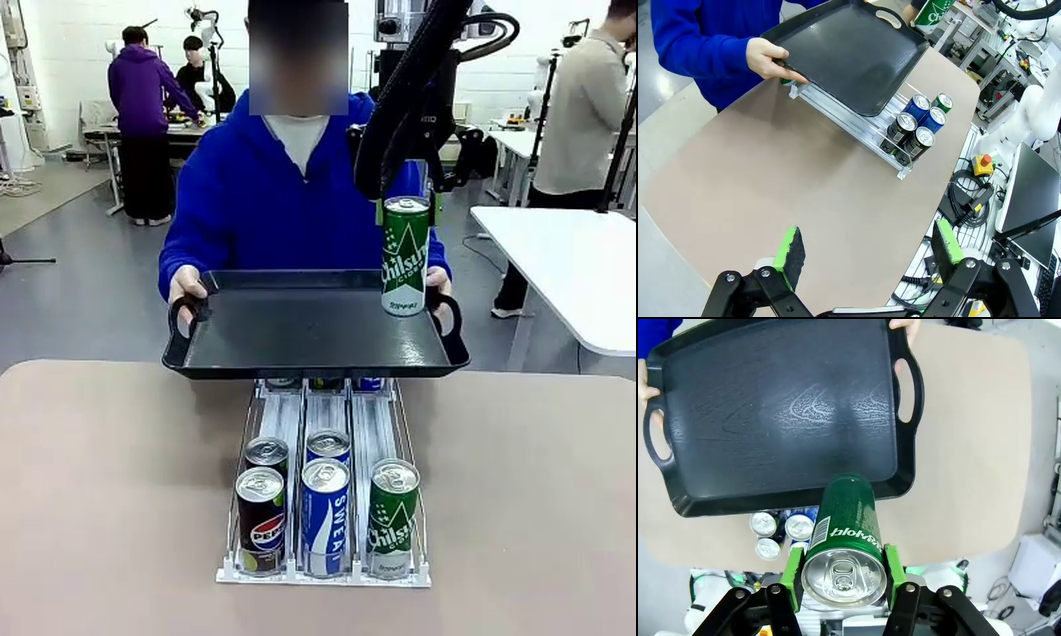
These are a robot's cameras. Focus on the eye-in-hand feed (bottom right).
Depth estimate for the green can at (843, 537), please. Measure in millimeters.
126 mm

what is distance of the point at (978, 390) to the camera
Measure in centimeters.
47.6 cm

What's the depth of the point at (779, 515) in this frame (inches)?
16.8 in

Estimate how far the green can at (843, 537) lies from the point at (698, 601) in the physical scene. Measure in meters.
0.803 m

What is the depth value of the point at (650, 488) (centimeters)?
51.5 cm

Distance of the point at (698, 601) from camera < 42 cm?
no

